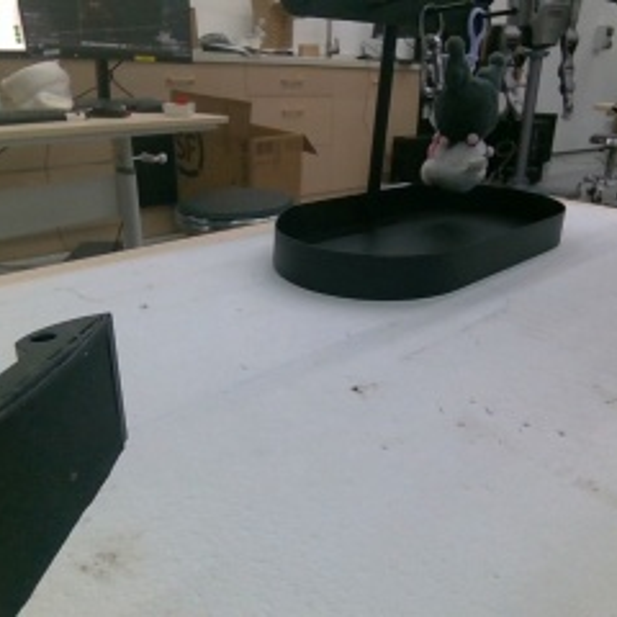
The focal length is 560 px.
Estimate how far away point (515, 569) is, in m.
0.167
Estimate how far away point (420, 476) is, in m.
0.204
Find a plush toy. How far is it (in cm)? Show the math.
Position in the image: (466, 106)
Endpoints: (436, 110), (497, 122)
Size in pixels = sqrt((497 - 436)**2 + (122 - 110)**2) = 62 px
Actual size ~ 5.6 cm
Depth = focal length * actual size / size in pixels = 560 * 5.6 / 62 = 50.6 cm
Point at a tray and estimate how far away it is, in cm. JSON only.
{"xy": [402, 242], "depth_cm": 47.8}
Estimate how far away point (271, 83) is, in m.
2.678
